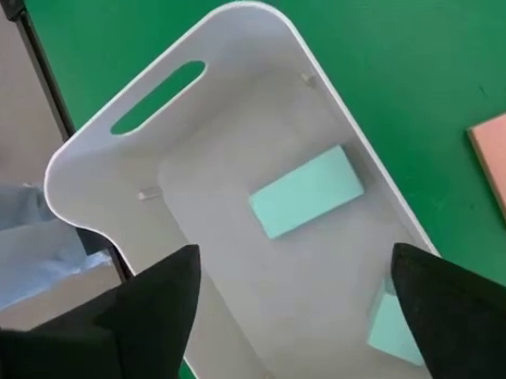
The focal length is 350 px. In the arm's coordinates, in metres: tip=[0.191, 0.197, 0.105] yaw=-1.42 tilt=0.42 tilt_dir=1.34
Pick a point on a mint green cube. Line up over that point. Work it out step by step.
Mint green cube: at (320, 185)
Where the gripper would land: (340, 204)
Offset right in the picture: about -0.011 m
Offset up in the picture: about 0.010 m
Picture right, in the arm's axes = (cos(yaw), sin(yaw)) = (cos(-1.42), sin(-1.42)) = (0.150, -0.989)
Picture up, in the arm's axes = (-sin(yaw), cos(yaw)) = (0.989, 0.150)
Move = offset right * picture right + offset up * picture up = -0.011 * (0.150, -0.989) + 0.010 * (0.989, 0.150) = (0.008, 0.012) m
New position = tip + move = (0.191, 0.197) + (0.008, 0.012) = (0.199, 0.209) m
Distance to move = sqrt(0.008^2 + 0.012^2) = 0.014 m
Lined up to begin with (within 0.02 m)? 0.014 < 0.02, so yes
